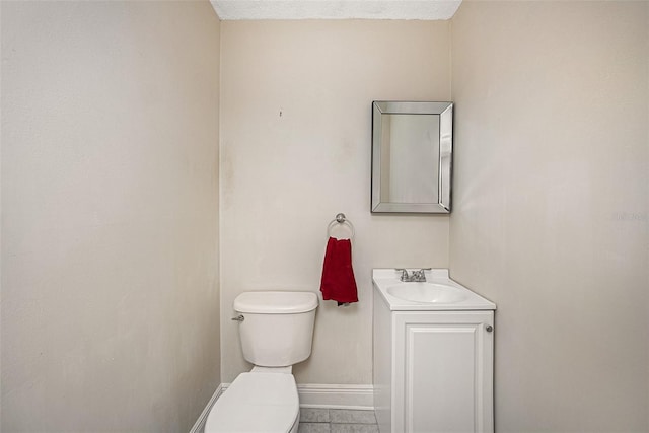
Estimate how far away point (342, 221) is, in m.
1.842
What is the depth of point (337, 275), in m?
1.706
